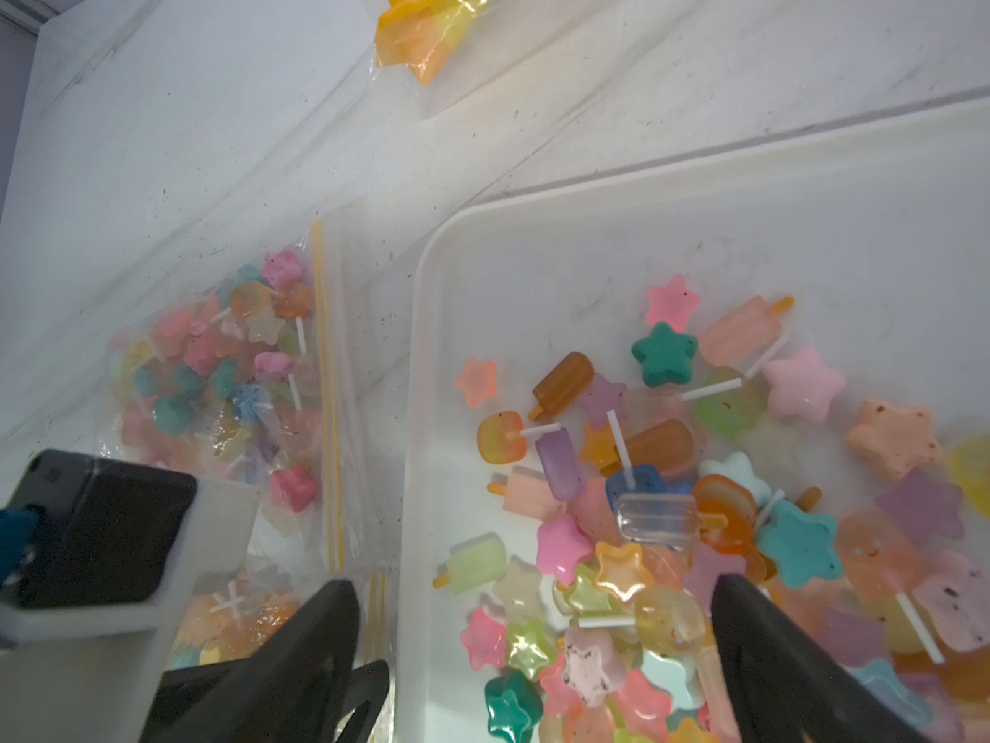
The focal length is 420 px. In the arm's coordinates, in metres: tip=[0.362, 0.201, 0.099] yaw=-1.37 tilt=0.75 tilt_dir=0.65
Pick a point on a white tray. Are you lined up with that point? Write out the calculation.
White tray: pixel (939, 228)
Spot straight below the gripper: (594, 544)
Error right in the image ≈ 0.117 m
Error up in the image ≈ 0.101 m
Image right, in the arm's axes = (cos(yaw), sin(yaw)) = (cos(-1.37), sin(-1.37)) = (0.199, -0.980)
Image up, in the arm's axes = (-sin(yaw), cos(yaw)) = (0.980, 0.199)
Move = error right × image right + error up × image up = 0.117 × (0.199, -0.980) + 0.101 × (0.980, 0.199) = (0.122, -0.095) m
Target = tip + move = (0.362, 0.201) + (0.122, -0.095) = (0.484, 0.106) m
Distance to move = √(0.122² + (-0.095)²) = 0.155 m
Lined up (within 0.02 m)? 0.155 ≥ 0.02, so no
